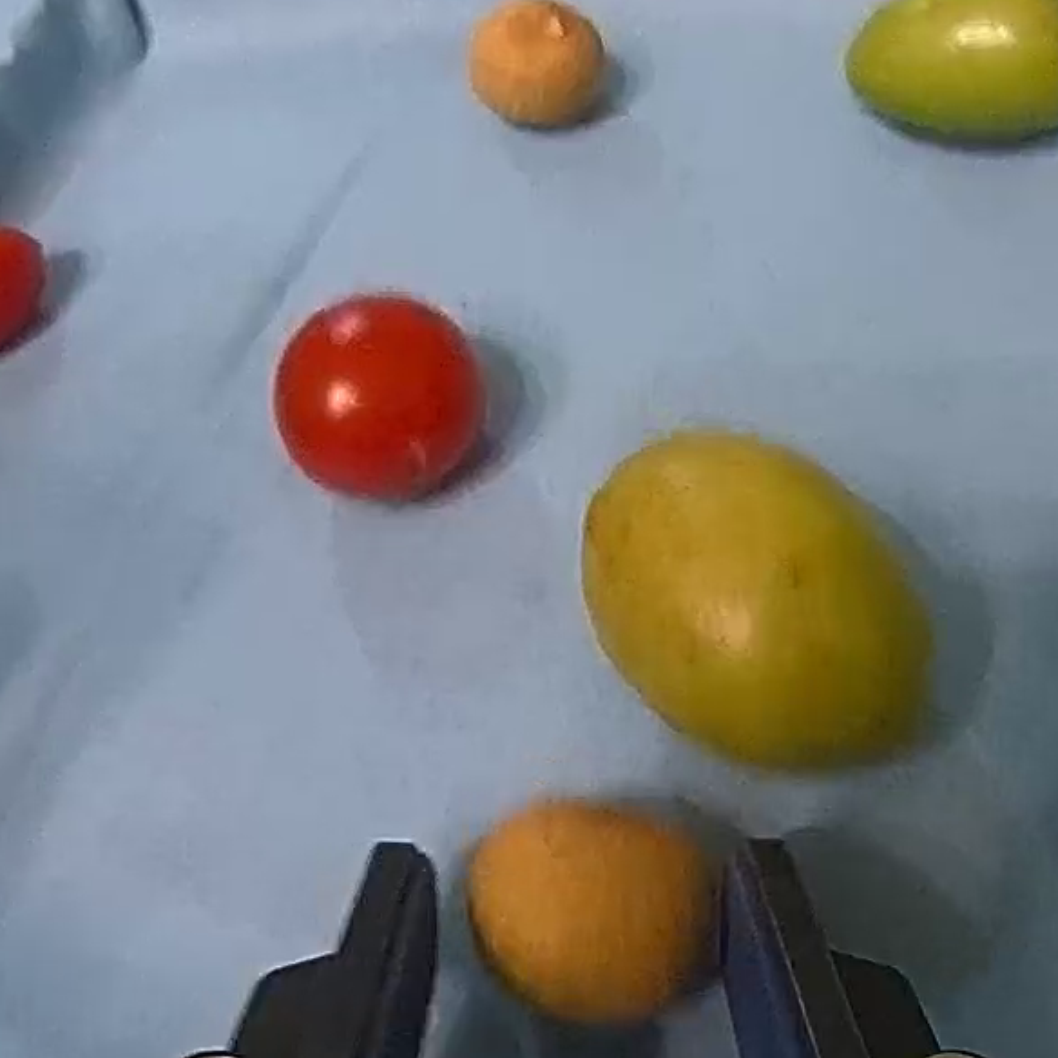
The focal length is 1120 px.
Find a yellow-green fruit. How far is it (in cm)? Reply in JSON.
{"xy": [750, 596], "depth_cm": 11.6}
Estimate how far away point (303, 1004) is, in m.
0.09
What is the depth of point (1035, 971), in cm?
11.2
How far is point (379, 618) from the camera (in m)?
0.16
